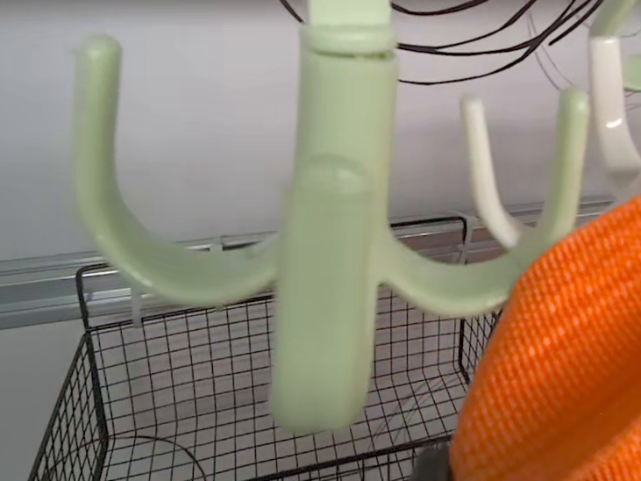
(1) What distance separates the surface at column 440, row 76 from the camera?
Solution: 42.3 cm.
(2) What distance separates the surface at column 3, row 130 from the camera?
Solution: 41.2 cm.
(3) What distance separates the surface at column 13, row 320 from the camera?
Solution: 43.1 cm.
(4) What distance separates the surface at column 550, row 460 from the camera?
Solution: 8.1 cm.
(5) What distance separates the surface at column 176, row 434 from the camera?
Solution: 54.3 cm.
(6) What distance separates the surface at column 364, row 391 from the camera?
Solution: 9.8 cm.
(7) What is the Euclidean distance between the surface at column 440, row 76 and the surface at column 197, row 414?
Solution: 32.1 cm.
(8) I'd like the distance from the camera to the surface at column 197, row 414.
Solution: 53.7 cm.
